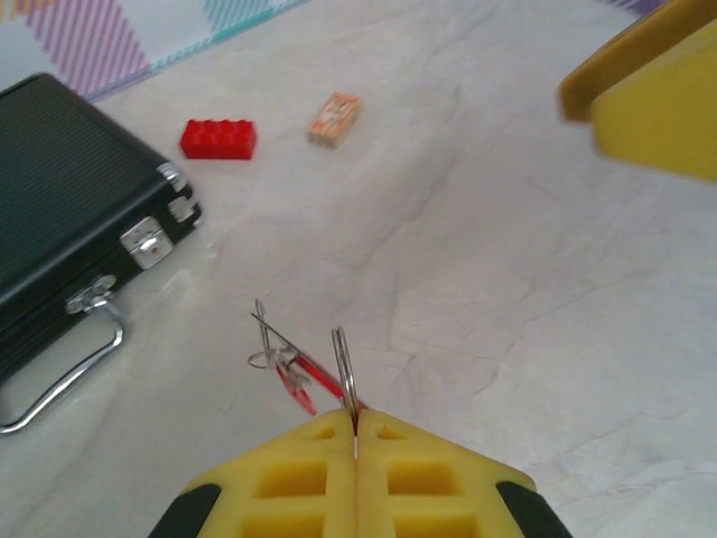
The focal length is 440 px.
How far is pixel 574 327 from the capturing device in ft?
0.987

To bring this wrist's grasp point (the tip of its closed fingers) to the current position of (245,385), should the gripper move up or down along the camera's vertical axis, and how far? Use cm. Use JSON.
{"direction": "down", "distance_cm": 4.1}

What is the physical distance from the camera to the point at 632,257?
0.329 metres

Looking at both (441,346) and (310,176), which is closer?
(441,346)

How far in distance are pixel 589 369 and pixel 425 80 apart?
0.322 m

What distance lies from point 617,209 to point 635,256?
0.151ft

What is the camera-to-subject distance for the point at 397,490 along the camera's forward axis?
0.240 ft

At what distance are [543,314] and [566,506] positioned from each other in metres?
0.120

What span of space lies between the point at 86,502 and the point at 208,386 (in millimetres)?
93

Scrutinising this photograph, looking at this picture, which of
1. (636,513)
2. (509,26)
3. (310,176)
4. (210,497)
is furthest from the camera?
(509,26)

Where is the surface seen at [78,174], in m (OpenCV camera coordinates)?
(-0.196, -0.069, 0.312)

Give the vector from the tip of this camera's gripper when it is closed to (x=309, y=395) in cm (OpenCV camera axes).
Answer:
(-2.8, 4.6, 19.3)

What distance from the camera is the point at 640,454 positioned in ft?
0.840

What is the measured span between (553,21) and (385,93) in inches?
9.11

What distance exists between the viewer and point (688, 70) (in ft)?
0.284

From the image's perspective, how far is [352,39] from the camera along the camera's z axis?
502 millimetres

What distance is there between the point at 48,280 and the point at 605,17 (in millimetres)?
612

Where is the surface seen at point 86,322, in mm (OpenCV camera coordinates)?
(-195, 38, 321)

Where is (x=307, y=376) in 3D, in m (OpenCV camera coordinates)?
(-0.030, 0.070, 0.292)

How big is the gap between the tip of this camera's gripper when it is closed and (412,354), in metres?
0.209

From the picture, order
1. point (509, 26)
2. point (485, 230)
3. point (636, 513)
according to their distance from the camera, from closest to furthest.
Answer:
point (636, 513)
point (485, 230)
point (509, 26)

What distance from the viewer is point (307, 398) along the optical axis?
285 mm

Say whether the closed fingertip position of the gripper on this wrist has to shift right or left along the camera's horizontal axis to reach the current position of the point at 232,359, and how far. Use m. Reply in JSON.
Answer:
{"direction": "left", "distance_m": 0.083}

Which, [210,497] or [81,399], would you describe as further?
[81,399]

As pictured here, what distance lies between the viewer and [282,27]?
0.523 metres

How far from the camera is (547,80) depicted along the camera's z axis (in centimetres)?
44.5

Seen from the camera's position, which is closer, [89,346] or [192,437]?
[192,437]
